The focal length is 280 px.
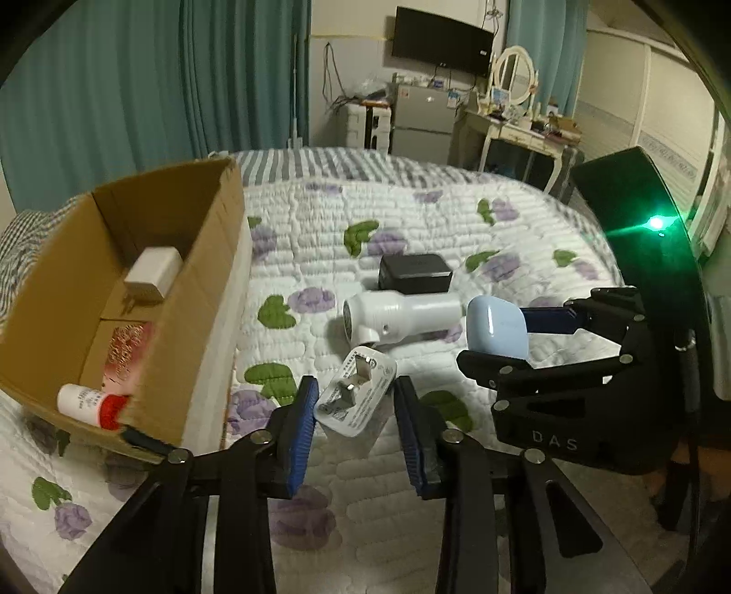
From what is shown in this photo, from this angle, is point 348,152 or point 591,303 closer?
point 591,303

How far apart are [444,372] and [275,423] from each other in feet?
0.554

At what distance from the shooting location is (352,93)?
151.0 centimetres

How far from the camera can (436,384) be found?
0.715ft

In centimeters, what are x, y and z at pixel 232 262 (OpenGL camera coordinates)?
(-8.5, 3.5, -18.2)

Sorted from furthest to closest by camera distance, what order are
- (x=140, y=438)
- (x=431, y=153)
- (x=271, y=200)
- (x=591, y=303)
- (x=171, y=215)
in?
(x=431, y=153) → (x=271, y=200) → (x=171, y=215) → (x=591, y=303) → (x=140, y=438)

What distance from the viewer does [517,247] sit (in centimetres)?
29.4

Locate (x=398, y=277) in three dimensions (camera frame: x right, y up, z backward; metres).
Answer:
(0.039, 0.032, -0.250)

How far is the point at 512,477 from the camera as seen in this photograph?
6.0cm

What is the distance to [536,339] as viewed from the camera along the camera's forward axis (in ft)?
0.691

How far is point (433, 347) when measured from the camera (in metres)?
0.237

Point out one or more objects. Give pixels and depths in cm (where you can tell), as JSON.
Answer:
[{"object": "quilted bed", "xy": [411, 219], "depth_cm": 32.0}, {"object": "open cardboard box", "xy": [197, 292], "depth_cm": 13.0}, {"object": "white lint shaver", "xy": [397, 317], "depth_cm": 21.4}, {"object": "white charger", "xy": [152, 271], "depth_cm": 21.4}, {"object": "red-capped tube", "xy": [93, 404]}, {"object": "white plug adapter", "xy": [357, 392], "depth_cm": 11.2}]

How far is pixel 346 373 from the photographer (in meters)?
0.119

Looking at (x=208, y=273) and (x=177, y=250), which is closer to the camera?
(x=208, y=273)

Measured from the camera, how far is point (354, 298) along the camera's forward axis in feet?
0.714

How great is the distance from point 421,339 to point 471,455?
176mm

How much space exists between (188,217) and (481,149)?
6.723 ft

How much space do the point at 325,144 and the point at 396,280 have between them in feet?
6.511
